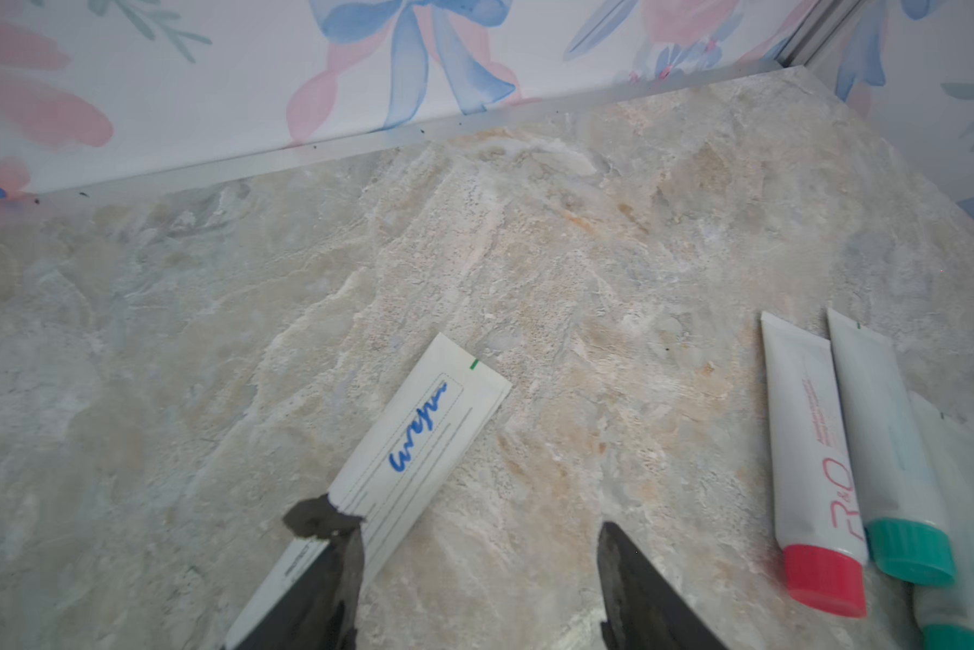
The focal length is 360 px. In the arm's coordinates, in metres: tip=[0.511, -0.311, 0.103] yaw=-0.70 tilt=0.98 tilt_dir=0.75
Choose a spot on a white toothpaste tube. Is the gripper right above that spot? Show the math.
White toothpaste tube: pixel (820, 533)
Going straight down, the gripper lands at: (456, 534)
Error right in the picture ≈ 0.170 m
Error up in the picture ≈ 0.000 m
Picture right, in the arm's axes = (cos(yaw), sin(yaw)) = (cos(-0.70), sin(-0.70)) = (0.765, -0.644)
Picture up, in the arm's axes = (-sin(yaw), cos(yaw)) = (0.644, 0.765)
Move = error right × picture right + error up × picture up = 0.170 × (0.765, -0.644) + 0.000 × (0.644, 0.765) = (0.130, -0.109) m
Goal = tip + move = (0.511, -0.311) + (0.130, -0.109) = (0.641, -0.420) m
Distance to move = √(0.130² + (-0.109)²) = 0.170 m
Lined up (within 0.02 m)? 0.170 ≥ 0.02, so no
